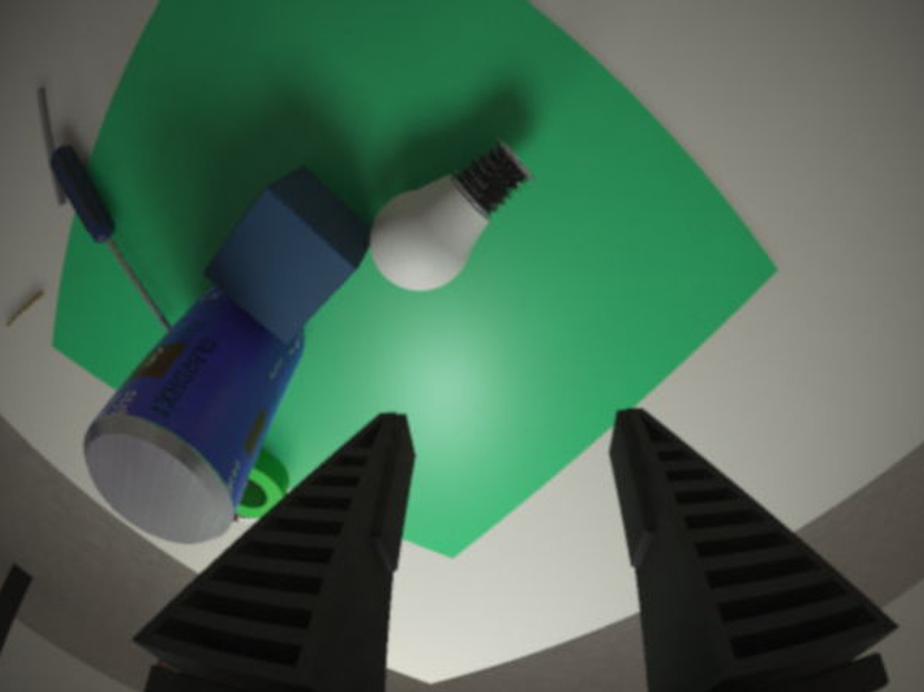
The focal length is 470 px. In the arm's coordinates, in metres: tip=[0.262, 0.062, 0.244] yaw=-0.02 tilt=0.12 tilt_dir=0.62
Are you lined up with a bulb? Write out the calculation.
Bulb: at (444, 220)
Spot straight below the gripper: (478, 223)
Gap right in the picture ≈ -0.014 m
Gap up in the picture ≈ 0.013 m
Picture right, in the arm's axes = (cos(yaw), sin(yaw)) = (cos(-0.02), sin(-0.02)) = (1.000, -0.020)
Picture up, in the arm's axes = (-sin(yaw), cos(yaw)) = (0.020, 1.000)
Move = gap right · picture right + gap up · picture up = -0.014 · (1.000, -0.020) + 0.013 · (0.020, 1.000) = (-0.014, 0.013) m
Target = tip + move = (0.262, 0.062) + (-0.014, 0.013) = (0.248, 0.075) m
Distance to move = √((-0.014)² + 0.013²) = 0.019 m
Lined up (within 0.02 m)? 0.019 < 0.02, so yes
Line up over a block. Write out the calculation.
Block: at (290, 252)
Spot straight below the gripper: (478, 223)
Gap right in the picture ≈ -0.074 m
Gap up in the picture ≈ 0.010 m (measured parallel to the ground, though from here the point appears below the landing spot)
Picture right, in the arm's axes = (cos(yaw), sin(yaw)) = (cos(-0.02), sin(-0.02)) = (1.000, -0.020)
Picture up, in the arm's axes = (-sin(yaw), cos(yaw)) = (0.020, 1.000)
Move = gap right · picture right + gap up · picture up = -0.074 · (1.000, -0.020) + 0.010 · (0.020, 1.000) = (-0.074, 0.011) m
Target = tip + move = (0.262, 0.062) + (-0.074, 0.011) = (0.188, 0.073) m
Distance to move = √((-0.074)² + 0.011²) = 0.075 m
Lined up before the move (within 0.02 m)? 0.075 ≥ 0.02, so no
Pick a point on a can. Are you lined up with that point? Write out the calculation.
Can: at (192, 421)
Spot straight below the gripper: (478, 223)
Gap right in the picture ≈ -0.103 m
Gap up in the picture ≈ -0.023 m
Picture right, in the arm's axes = (cos(yaw), sin(yaw)) = (cos(-0.02), sin(-0.02)) = (1.000, -0.020)
Picture up, in the arm's axes = (-sin(yaw), cos(yaw)) = (0.020, 1.000)
Move = gap right · picture right + gap up · picture up = -0.103 · (1.000, -0.020) + (-0.023) · (0.020, 1.000) = (-0.103, -0.021) m
Target = tip + move = (0.262, 0.062) + (-0.103, -0.021) = (0.159, 0.041) m
Distance to move = √((-0.103)² + (-0.021)²) = 0.105 m
Lined up (within 0.02 m)? 0.105 ≥ 0.02, so no
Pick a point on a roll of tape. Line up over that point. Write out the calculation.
Roll of tape: at (270, 479)
Spot straight below the gripper: (478, 223)
Gap right in the picture ≈ -0.143 m
Gap up in the picture ≈ -0.142 m
Picture right, in the arm's axes = (cos(yaw), sin(yaw)) = (cos(-0.02), sin(-0.02)) = (1.000, -0.020)
Picture up, in the arm's axes = (-sin(yaw), cos(yaw)) = (0.020, 1.000)
Move = gap right · picture right + gap up · picture up = -0.143 · (1.000, -0.020) + (-0.142) · (0.020, 1.000) = (-0.146, -0.139) m
Target = tip + move = (0.262, 0.062) + (-0.146, -0.139) = (0.116, -0.077) m
Distance to move = √((-0.146)² + (-0.139)²) = 0.202 m
Lined up before the move (within 0.02 m)? 0.202 ≥ 0.02, so no
